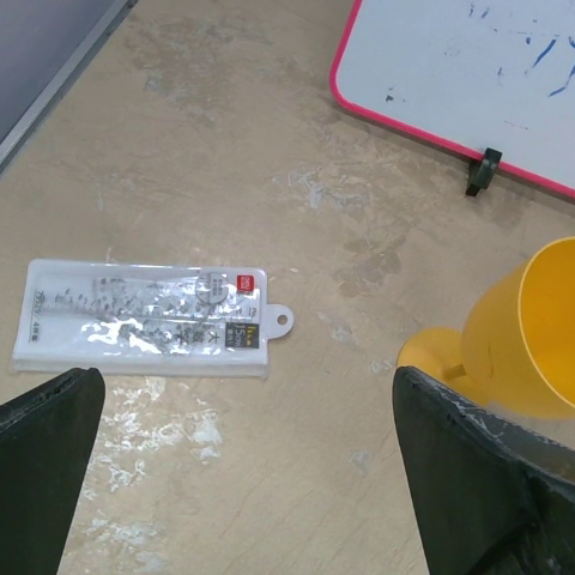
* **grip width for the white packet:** 7.9 cm
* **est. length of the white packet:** 19.2 cm
